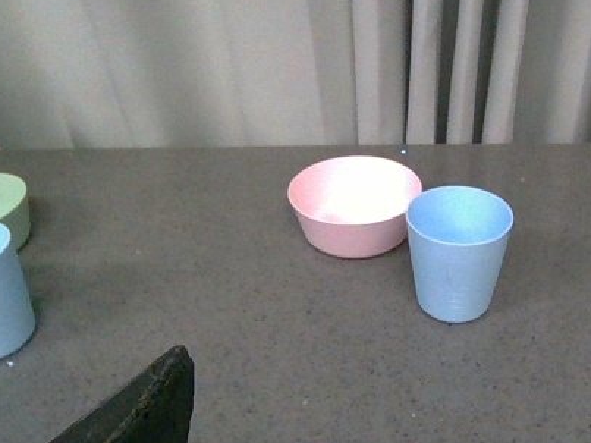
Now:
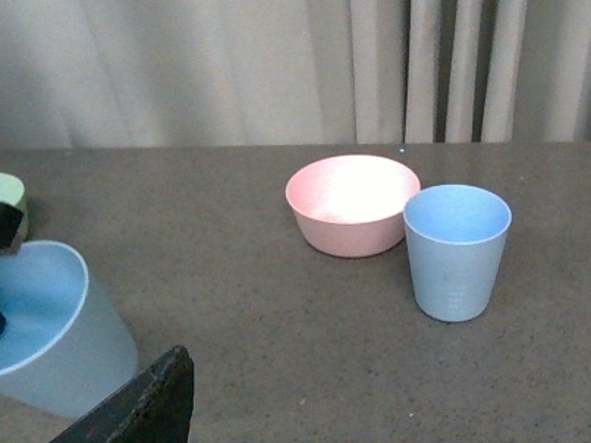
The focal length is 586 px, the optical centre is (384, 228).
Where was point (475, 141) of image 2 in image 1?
[476, 143]
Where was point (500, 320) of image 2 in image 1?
[502, 321]
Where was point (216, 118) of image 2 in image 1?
[217, 118]
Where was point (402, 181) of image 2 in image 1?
[404, 182]
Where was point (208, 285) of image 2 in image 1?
[211, 285]
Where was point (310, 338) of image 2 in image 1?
[312, 338]
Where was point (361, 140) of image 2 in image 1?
[362, 141]
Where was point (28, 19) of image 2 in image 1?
[31, 20]
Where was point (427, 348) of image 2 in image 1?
[429, 349]
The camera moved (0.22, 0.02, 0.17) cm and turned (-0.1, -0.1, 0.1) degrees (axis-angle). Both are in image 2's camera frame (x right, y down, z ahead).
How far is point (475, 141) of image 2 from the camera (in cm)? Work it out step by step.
Same point in image 1: (476, 143)
Lens distortion: small
Without the rotation = (476, 143) rotated by (0.1, 0.1, -0.1) degrees = (477, 142)
Disparity in x = 477 - 475 = 2 px, too small to triangulate
Depth by eye ~ 72.3 cm
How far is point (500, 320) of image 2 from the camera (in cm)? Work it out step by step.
Same point in image 1: (502, 321)
Lens distortion: small
Without the rotation = (502, 321) rotated by (0.1, 0.1, -0.1) degrees = (503, 320)
Disparity in x = 503 - 500 = 3 px, too small to triangulate
Depth by eye ~ 44.1 cm
